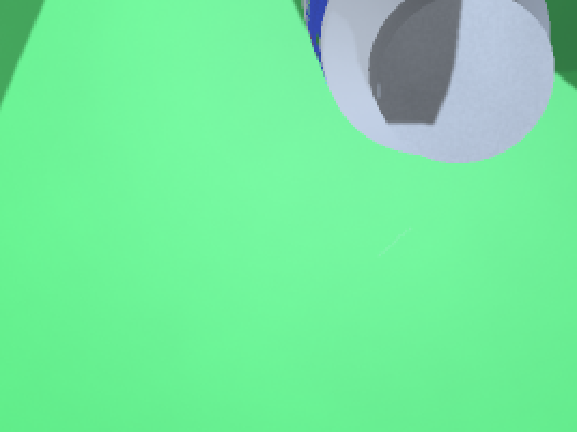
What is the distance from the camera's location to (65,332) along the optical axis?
0.31m

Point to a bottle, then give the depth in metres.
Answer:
(429, 35), 0.193 metres

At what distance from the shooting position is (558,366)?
0.32 meters

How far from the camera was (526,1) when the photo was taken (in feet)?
0.70

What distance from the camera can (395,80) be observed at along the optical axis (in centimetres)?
19.5

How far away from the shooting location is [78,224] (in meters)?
0.30
